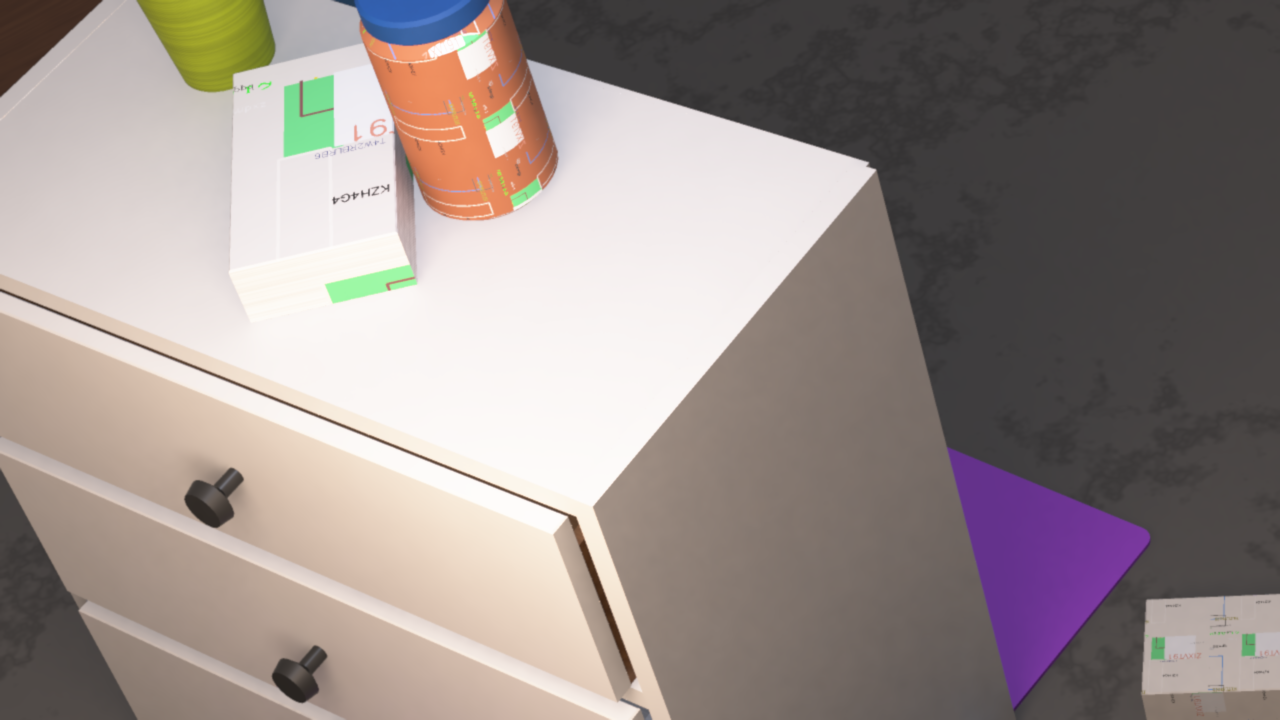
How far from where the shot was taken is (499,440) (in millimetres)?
1592

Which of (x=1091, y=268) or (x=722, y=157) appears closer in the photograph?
(x=722, y=157)

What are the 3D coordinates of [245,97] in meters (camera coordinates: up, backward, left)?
(0.139, -1.764, 0.208)

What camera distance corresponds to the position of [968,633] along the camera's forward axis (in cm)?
188.6

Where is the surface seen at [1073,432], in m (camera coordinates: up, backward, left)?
(-0.046, -2.127, -0.276)

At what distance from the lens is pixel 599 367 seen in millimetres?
1611

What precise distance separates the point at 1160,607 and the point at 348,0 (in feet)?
4.46

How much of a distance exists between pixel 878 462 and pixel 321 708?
0.38m

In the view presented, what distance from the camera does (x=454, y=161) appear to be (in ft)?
5.48

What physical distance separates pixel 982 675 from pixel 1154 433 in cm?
27.0

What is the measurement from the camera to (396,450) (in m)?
1.63

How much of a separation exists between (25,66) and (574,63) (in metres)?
1.65

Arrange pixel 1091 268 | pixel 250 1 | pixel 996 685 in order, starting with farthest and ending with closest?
pixel 1091 268 > pixel 996 685 > pixel 250 1

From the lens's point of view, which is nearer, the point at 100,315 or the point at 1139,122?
the point at 100,315

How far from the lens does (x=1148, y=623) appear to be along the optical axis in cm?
196.7

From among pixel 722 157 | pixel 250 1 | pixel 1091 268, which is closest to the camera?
pixel 722 157

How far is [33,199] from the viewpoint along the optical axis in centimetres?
180.8

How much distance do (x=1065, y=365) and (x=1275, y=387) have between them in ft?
0.46

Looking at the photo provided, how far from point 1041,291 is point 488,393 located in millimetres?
698

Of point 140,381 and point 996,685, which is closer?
point 140,381

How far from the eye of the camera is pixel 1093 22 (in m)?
2.40

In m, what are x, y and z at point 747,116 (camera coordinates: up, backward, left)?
(0.176, -2.419, -0.078)

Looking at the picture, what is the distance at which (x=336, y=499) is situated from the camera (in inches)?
66.26
